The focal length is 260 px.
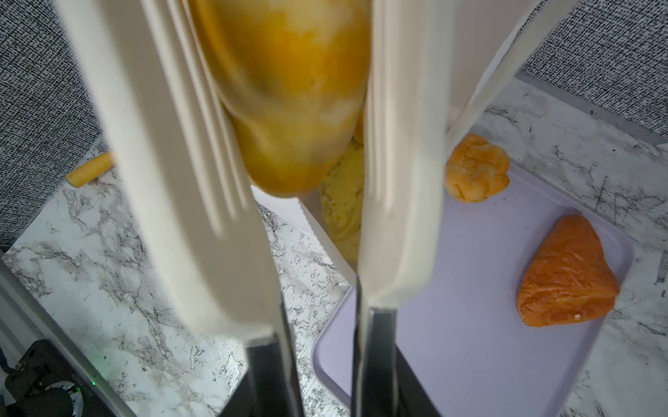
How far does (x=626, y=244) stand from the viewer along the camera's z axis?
1.113 feet

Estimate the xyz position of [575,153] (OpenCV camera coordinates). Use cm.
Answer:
(35.1, -7.6, 37.4)

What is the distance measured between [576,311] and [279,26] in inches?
16.61

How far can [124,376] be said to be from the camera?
1.217 ft

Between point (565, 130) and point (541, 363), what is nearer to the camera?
point (541, 363)

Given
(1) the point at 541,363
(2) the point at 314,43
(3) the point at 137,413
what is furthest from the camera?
(3) the point at 137,413

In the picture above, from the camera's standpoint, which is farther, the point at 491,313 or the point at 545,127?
the point at 545,127

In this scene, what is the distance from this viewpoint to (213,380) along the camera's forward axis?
360 mm

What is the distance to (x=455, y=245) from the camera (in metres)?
0.36

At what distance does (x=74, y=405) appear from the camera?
1.158 ft

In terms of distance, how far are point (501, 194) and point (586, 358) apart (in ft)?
0.67

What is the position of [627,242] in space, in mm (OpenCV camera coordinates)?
(379, 41, 338)

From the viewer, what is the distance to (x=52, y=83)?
1.350ft

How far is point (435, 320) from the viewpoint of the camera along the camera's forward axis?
0.34 m

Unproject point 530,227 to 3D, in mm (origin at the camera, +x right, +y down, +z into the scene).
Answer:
(270, 24, 356)

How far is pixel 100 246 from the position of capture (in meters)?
0.41

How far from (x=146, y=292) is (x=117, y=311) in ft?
0.17

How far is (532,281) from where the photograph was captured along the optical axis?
32.0cm

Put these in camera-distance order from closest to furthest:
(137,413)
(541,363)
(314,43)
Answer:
1. (314,43)
2. (541,363)
3. (137,413)

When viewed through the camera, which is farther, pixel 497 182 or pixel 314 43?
pixel 497 182

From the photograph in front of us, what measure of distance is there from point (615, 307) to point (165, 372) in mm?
602

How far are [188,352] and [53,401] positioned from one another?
167 millimetres

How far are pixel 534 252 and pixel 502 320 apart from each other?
3.76 inches
